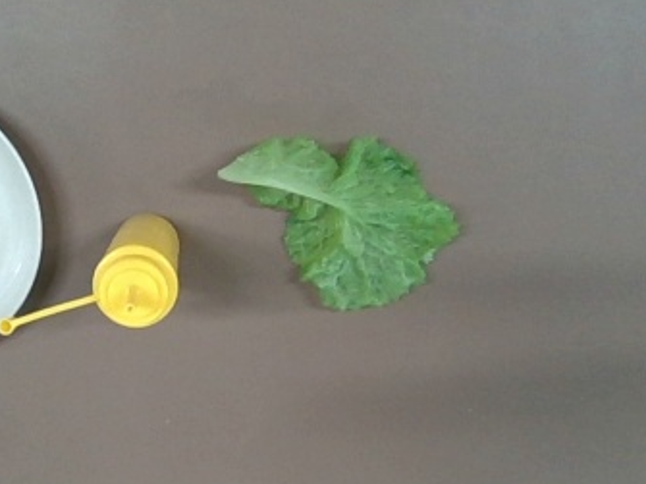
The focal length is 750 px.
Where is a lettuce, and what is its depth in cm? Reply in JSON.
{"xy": [367, 228], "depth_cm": 52.8}
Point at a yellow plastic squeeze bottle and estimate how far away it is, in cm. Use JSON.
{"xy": [135, 286], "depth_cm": 40.9}
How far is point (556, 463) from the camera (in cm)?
59.6
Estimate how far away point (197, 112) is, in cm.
52.7
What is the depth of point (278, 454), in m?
0.600
